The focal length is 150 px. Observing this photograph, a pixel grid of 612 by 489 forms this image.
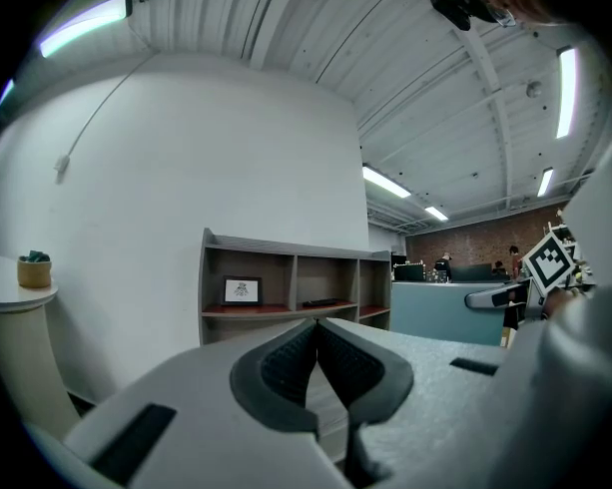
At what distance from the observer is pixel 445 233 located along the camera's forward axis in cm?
393.1

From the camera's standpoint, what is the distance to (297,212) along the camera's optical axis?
0.72 metres

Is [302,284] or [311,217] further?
[311,217]

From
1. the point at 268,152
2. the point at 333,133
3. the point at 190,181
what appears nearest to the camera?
the point at 190,181

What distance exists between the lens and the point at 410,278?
228.0 cm

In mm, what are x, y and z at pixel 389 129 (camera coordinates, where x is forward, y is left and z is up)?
(1417, -1002, 1411)

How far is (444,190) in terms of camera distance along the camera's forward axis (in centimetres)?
241.9

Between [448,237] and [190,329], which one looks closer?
[190,329]

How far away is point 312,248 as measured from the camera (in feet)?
2.27

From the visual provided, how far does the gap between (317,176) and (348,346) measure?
0.86 meters

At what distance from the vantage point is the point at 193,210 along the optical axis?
0.52m

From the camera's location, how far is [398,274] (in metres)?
2.50

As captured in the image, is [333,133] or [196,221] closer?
[196,221]

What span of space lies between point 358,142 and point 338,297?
1181 mm

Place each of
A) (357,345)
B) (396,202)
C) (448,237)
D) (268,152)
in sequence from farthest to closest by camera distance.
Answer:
(448,237), (396,202), (268,152), (357,345)

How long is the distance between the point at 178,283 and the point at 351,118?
167.6 centimetres

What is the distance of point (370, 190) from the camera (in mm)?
2838

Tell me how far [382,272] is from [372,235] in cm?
377.9

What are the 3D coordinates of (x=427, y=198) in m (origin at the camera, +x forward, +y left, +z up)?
(2.872, -2.859, 1.112)

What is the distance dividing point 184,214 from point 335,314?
82.1cm

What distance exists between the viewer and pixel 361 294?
0.80m

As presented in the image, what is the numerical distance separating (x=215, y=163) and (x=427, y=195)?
3907 millimetres

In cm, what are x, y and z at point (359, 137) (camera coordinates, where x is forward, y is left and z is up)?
(160.7, -66.9, 136.4)
